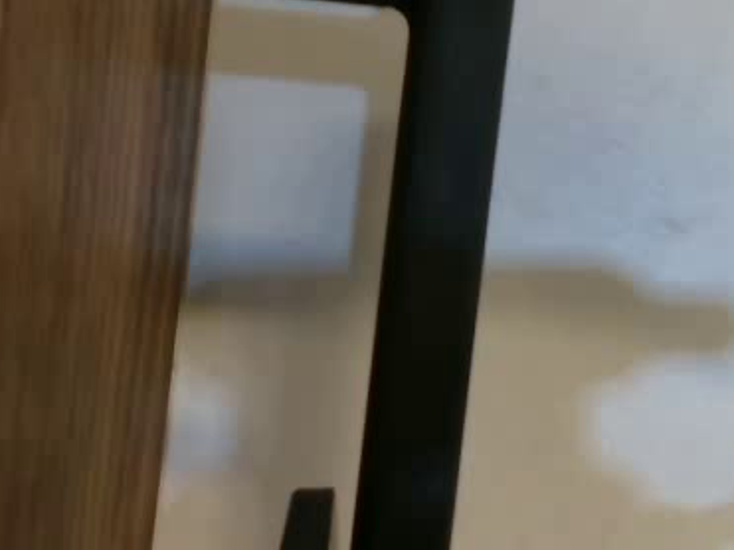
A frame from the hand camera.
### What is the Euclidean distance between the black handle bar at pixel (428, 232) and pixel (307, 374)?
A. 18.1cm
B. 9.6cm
B. 9.6cm

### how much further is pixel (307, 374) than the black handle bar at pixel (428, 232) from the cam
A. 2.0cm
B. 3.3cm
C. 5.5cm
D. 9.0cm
D. 9.0cm

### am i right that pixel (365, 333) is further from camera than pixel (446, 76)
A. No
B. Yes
B. Yes

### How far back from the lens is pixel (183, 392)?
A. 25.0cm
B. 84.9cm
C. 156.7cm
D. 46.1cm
A. 25.0cm

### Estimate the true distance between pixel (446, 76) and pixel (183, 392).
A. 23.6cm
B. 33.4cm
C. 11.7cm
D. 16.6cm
C. 11.7cm

